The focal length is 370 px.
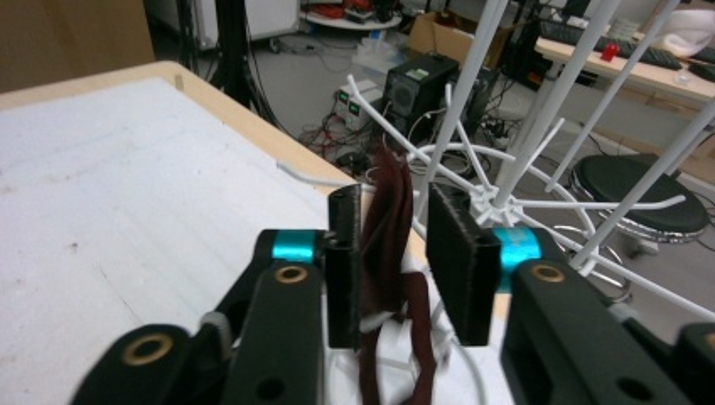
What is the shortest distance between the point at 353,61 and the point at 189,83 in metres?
2.005

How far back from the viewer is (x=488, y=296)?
77 millimetres

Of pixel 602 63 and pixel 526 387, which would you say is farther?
pixel 602 63

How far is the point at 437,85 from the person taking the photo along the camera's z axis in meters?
1.647

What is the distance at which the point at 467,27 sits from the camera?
8.332 feet

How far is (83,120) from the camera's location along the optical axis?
520 millimetres

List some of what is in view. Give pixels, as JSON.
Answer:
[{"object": "band", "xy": [388, 228]}, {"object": "rack prong", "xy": [373, 110]}]

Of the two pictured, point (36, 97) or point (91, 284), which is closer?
point (91, 284)

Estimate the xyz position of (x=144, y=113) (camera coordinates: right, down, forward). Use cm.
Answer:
(-32.5, -13.4, 55.5)

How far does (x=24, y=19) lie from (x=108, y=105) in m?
1.494

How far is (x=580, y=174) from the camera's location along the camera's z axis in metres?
0.973

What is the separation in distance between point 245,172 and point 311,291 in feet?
1.469

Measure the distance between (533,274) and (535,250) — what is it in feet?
0.044

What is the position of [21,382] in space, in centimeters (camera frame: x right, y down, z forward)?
(-25.1, 13.4, 27.3)

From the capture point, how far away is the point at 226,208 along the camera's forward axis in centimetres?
43.2

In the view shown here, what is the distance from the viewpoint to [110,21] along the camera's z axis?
171.7 cm

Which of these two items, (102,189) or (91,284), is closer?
(91,284)

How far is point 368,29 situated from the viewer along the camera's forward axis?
9.310 feet
